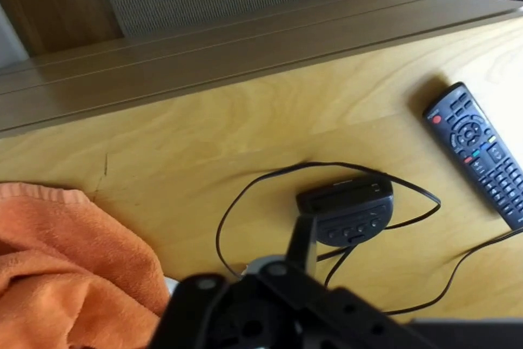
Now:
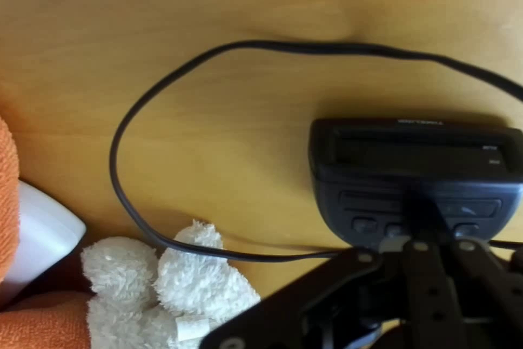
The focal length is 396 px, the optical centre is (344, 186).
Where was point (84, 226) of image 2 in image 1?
hidden
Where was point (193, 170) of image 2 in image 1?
[242, 239]
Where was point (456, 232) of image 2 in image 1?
[372, 224]
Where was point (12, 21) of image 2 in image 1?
[153, 199]
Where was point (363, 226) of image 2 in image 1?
[333, 234]
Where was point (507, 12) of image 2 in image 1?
[360, 134]
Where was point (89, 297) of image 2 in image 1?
hidden
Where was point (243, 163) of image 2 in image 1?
[266, 228]
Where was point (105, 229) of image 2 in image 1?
hidden
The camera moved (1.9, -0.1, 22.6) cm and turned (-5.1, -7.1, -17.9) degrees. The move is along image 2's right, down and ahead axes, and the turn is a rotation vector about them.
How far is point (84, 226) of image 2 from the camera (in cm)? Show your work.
Match in image 1: hidden, so can't triangulate
Depth by eye ≈ 23.3 cm
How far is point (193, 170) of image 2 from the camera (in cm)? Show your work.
Match in image 1: (242, 239)
Lens distortion: small
With the camera's turn undone = (242, 239) rotated by (5.1, 7.1, 17.9) degrees = (287, 178)
Shift in x = 287 - 193 = 94 px
Pixels from centre = 287 - 344 = -57 px
Depth = (focal length · move right - pixels from centre · move ahead) / shift = (396 · 1.9 - (-57) · 22.6) / 94 = (752.4 - (-1288.2)) / 94 = 2040.6 / 94 = 21.7 cm
